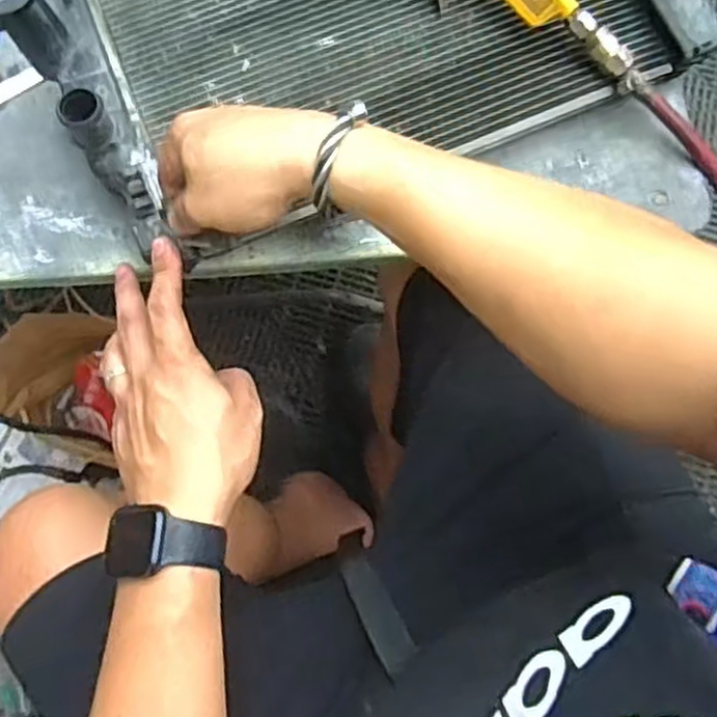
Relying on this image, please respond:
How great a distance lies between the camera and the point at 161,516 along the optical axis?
0.441 meters

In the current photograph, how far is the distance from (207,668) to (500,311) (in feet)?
0.799

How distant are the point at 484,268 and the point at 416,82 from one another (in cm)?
22.0

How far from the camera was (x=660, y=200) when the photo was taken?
541 millimetres

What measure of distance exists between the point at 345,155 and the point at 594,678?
10.24 inches

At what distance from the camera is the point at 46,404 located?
3.435ft

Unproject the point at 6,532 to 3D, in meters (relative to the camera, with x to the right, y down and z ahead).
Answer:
(-0.265, 0.123, 0.597)

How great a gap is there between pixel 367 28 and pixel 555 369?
297 mm

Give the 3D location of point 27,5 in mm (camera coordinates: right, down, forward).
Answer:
(-208, -220, 430)

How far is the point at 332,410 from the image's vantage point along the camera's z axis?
3.852 ft

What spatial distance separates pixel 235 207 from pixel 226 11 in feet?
0.693

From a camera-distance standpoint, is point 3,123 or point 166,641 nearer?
point 166,641

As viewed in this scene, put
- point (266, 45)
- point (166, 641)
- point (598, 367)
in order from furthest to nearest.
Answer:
point (266, 45)
point (166, 641)
point (598, 367)

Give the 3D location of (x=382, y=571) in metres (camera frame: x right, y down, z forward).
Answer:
(0.014, 0.138, 0.568)

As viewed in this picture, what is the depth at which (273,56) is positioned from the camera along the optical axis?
0.520 metres

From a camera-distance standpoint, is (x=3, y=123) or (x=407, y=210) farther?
(x=3, y=123)

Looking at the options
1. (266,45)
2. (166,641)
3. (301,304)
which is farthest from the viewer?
(301,304)

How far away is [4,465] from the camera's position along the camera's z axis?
1126mm

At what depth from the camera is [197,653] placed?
43.5cm

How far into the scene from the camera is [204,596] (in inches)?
17.58

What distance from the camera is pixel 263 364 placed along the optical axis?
1.166 meters

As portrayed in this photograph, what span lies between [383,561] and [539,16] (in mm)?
397

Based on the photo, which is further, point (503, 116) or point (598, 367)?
point (503, 116)
